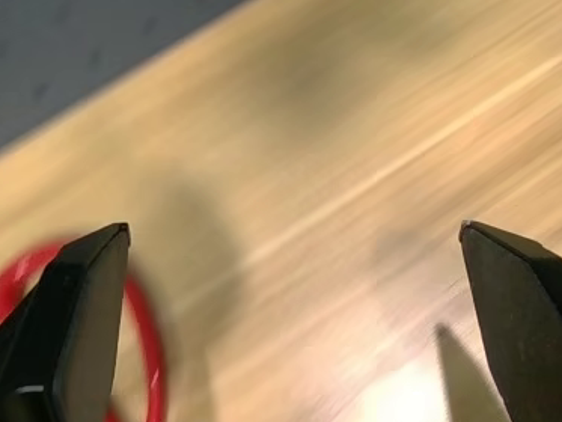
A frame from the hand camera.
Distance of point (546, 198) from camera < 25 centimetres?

yes

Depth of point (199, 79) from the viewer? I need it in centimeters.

24.1

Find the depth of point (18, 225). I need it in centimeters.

22.4

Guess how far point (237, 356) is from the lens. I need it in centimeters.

19.0

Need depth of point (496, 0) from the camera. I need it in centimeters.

23.9

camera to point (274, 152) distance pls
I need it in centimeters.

22.1

